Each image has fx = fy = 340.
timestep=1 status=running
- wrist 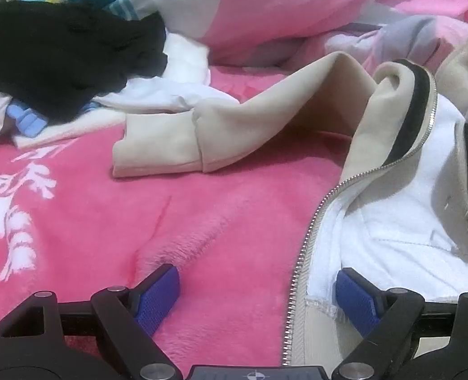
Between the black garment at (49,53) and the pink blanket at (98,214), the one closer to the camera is the pink blanket.
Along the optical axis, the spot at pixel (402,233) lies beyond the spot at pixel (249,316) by 5.1 cm.
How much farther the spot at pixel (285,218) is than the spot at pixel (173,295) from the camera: 5.7 cm.
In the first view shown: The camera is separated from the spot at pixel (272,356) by 11.1 cm.
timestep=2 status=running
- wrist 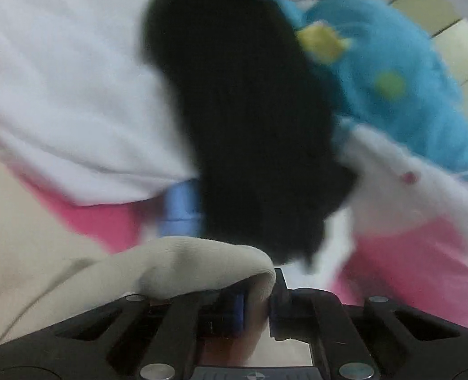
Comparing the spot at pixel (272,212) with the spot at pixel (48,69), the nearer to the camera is the spot at pixel (48,69).
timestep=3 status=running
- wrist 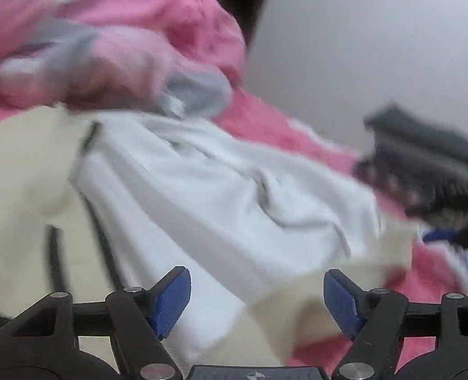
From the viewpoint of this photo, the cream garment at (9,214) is 26.7 cm away.
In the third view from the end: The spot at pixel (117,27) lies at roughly 42.1 cm from the camera.
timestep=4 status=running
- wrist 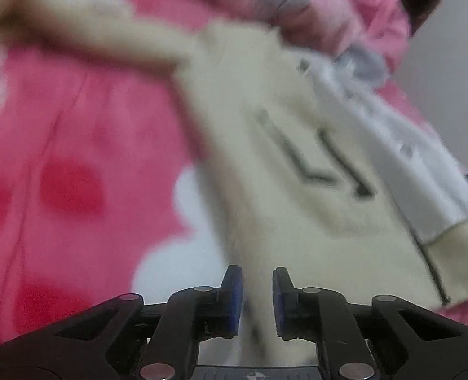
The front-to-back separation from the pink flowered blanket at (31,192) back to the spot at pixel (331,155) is 20.9 cm.
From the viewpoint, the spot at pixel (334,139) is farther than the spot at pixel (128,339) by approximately 33.7 cm.
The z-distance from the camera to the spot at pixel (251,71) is 43.7 cm.
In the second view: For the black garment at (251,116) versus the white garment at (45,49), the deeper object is the black garment.
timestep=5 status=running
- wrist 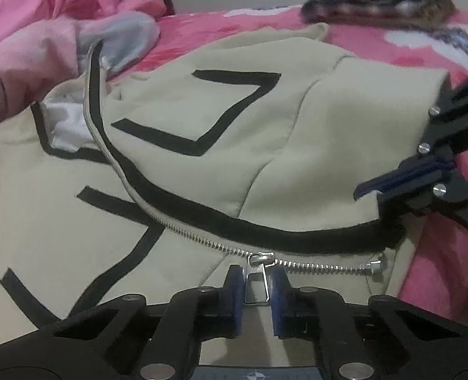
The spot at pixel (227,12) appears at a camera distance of 84.5 cm.
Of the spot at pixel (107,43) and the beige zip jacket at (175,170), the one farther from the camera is the spot at pixel (107,43).
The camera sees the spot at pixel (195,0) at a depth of 182.3 cm.
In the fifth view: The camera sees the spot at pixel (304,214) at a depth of 18.4 cm.
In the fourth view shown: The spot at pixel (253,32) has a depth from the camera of 49.8 cm.
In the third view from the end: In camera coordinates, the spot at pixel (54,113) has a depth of 42.2 cm.
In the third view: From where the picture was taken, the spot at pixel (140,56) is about 53.2 cm away.
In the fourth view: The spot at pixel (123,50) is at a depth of 30.2 cm.
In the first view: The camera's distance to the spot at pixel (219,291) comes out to 13.9 cm.
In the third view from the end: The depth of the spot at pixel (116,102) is 57.4 cm.
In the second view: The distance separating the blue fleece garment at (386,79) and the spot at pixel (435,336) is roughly 48.5 cm.
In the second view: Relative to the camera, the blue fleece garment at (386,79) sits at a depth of 46.7 cm.
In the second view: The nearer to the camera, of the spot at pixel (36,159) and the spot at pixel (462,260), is the spot at pixel (36,159).
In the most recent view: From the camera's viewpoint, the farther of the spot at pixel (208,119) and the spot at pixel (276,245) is the spot at pixel (208,119).
